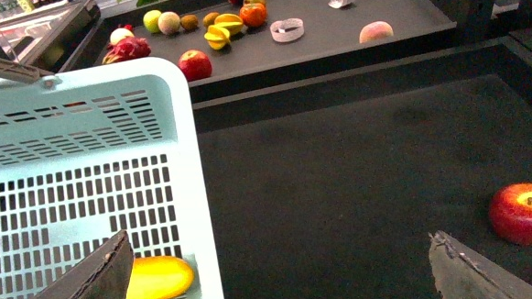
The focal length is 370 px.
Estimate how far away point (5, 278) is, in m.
0.499
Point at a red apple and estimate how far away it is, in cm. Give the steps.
Position in the image: (510, 208)
Opposite edges: (510, 185), (510, 240)
Size in the image = 240 - 185 = 55 px
True size ≈ 7.4 cm
Distance = focal length · true size / size in the image = 370 · 7.4 / 55 = 49.8 cm
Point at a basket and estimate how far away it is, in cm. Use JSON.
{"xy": [62, 160], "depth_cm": 51.8}
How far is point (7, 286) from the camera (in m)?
0.498
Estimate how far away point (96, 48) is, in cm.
136.4
